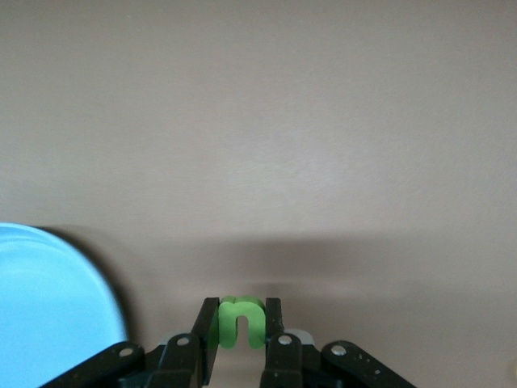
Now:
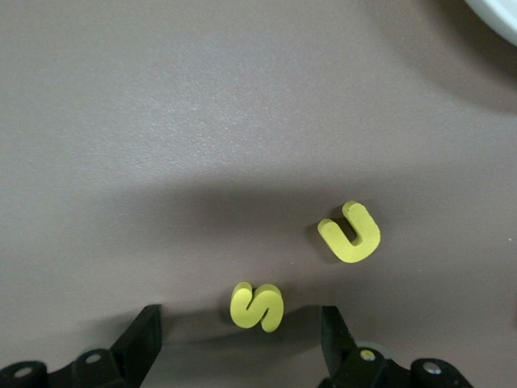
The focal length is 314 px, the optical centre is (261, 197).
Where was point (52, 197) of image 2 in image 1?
[417, 279]
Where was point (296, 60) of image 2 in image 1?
out of view
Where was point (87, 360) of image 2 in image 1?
on the gripper
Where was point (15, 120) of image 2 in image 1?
[405, 230]
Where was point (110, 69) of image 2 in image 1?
[466, 210]
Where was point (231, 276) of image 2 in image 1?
out of view
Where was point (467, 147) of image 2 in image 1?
out of view
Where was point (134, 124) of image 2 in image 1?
[475, 244]
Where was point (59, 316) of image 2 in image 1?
[405, 353]
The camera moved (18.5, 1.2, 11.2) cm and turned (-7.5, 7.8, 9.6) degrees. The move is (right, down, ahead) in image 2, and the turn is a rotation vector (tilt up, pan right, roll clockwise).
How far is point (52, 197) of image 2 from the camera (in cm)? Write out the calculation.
Same point in image 1: (417, 279)
Lens distortion: small
Without the rotation = (417, 279) rotated by (7.5, -7.8, -9.6) degrees = (372, 212)
Shift in x = 372 − 52 = 320 px
Pixels from centre = 372 − 261 = 111 px
Depth = (focal length × move right − pixels from centre × move ahead) ÷ shift = (314 × 18.5 − 111 × 11.2) ÷ 320 = (5809 − 1243.2) ÷ 320 = 4565.8 ÷ 320 = 14.3 cm
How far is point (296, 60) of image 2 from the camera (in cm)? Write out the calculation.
Same point in image 1: out of view, so can't triangulate
Estimated depth ≈ 14.1 cm
